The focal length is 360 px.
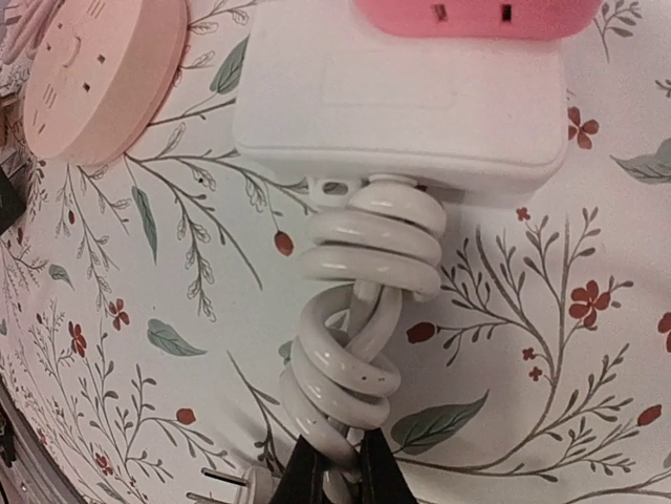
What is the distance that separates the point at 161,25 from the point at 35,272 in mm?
167

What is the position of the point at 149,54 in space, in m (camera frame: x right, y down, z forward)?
(-0.072, -0.075, 0.110)

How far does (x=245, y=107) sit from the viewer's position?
7.9cm

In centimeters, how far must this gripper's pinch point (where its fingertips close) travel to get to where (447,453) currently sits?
3.4

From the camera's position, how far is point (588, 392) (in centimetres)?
8.2

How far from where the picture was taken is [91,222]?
14.4 cm

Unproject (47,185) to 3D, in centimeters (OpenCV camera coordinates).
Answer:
(-17.2, -3.9, 16.2)

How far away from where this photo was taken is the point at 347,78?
71 mm

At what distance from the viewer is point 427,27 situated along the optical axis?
0.061 m

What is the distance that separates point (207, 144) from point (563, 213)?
11.9cm

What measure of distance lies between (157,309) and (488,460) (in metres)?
0.131

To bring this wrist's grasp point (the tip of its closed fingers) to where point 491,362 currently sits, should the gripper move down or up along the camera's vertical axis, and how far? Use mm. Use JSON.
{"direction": "up", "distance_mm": 21}

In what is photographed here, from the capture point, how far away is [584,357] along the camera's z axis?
0.271 feet

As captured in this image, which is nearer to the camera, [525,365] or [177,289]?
[525,365]

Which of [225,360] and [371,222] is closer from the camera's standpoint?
[371,222]

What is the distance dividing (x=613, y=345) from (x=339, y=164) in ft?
0.302

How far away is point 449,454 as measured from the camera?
0.095 m

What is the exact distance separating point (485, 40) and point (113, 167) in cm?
15.4

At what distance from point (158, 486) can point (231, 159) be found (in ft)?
0.520

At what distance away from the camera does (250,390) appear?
11.6 centimetres

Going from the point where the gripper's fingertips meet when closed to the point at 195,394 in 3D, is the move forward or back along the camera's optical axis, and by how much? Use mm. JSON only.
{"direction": "forward", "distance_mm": 31}

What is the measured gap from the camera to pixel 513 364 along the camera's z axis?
90 millimetres

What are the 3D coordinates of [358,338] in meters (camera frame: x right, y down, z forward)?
(0.005, 0.020, 0.079)

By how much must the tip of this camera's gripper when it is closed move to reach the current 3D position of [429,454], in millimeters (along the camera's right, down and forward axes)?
(28, 11, 4)
